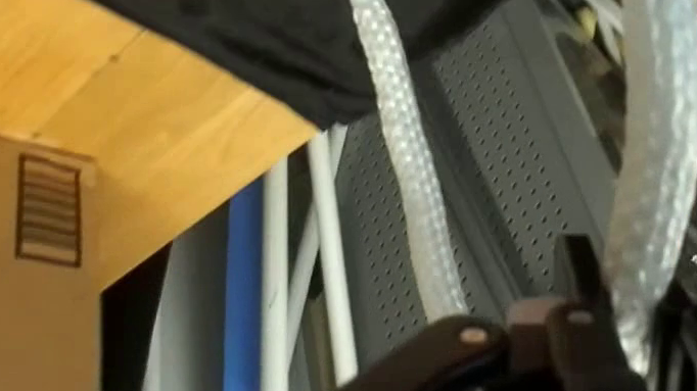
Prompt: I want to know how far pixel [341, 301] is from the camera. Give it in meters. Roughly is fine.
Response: 1.13 m.

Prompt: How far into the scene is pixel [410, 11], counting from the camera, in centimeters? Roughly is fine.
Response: 47 cm.

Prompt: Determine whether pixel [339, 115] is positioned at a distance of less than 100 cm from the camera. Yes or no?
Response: Yes.

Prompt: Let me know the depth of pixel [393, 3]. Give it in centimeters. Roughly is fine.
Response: 46 cm.

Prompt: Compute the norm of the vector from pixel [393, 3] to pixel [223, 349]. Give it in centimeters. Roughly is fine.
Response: 104 cm.

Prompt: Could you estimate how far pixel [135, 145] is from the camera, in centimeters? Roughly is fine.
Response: 55 cm.

